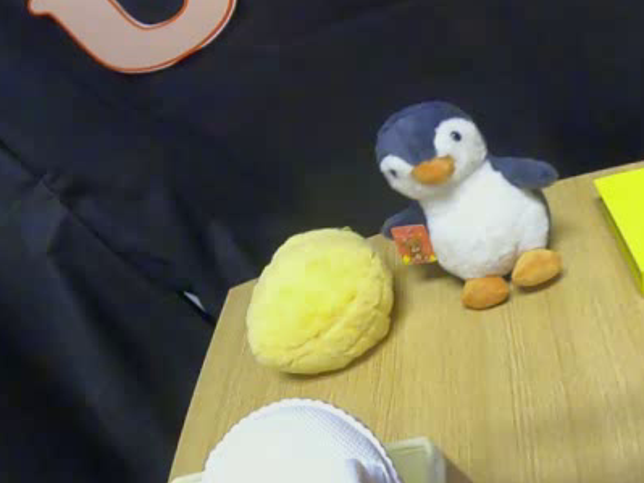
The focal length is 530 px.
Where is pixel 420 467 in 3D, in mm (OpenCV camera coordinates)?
(45, 120, 223)

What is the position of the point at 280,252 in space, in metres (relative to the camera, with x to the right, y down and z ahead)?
(-0.046, 0.013, 0.582)

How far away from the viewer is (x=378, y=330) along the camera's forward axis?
0.520 metres

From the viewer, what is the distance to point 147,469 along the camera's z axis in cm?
96.7

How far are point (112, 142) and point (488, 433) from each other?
79.8 cm

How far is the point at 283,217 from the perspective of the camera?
0.929 metres

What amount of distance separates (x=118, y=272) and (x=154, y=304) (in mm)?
108

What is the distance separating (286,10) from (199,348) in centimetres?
78.2

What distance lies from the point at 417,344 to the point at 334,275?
0.115 metres

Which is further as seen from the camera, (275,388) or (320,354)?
(275,388)

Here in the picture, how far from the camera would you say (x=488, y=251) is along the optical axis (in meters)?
0.482

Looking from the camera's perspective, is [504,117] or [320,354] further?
[504,117]

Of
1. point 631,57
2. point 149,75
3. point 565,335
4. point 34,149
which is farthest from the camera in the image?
point 34,149

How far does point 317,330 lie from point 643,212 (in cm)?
34.9

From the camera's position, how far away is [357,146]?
0.785 metres

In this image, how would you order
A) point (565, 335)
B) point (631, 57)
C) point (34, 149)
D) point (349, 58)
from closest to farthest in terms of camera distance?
point (565, 335) → point (631, 57) → point (349, 58) → point (34, 149)

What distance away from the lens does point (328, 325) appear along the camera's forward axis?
497mm

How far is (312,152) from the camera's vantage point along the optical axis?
2.674 ft

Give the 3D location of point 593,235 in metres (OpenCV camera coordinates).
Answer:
(0.284, -0.022, 0.518)

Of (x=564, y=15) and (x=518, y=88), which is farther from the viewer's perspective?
(x=518, y=88)

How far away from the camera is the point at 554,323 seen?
447 mm

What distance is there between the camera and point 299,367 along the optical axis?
0.520m

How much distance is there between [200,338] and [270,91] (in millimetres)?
620
